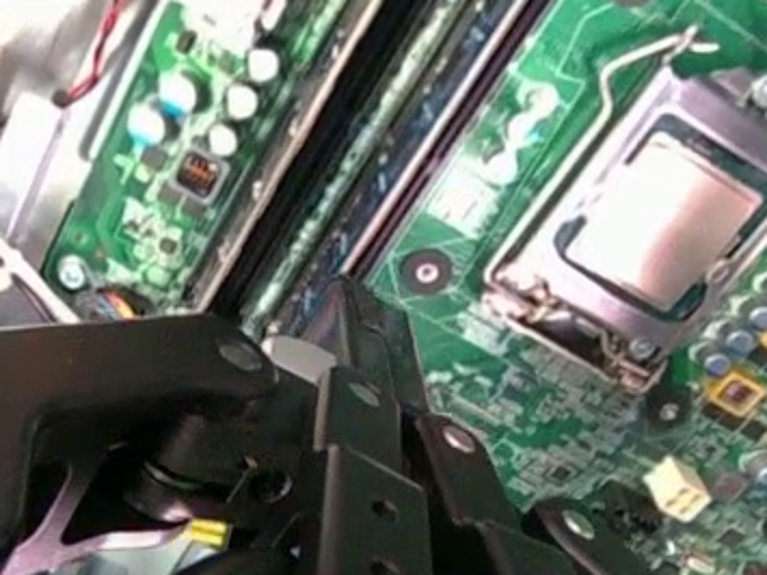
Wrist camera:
Set the gripper width for the processor socket at (x=614, y=266): how wide is it? [cm] Roughly is fine. Return JSON.
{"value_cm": 7}
What's the depth to the processor socket at (x=614, y=266)? [cm] Roughly is fine. Return JSON.
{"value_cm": 20}
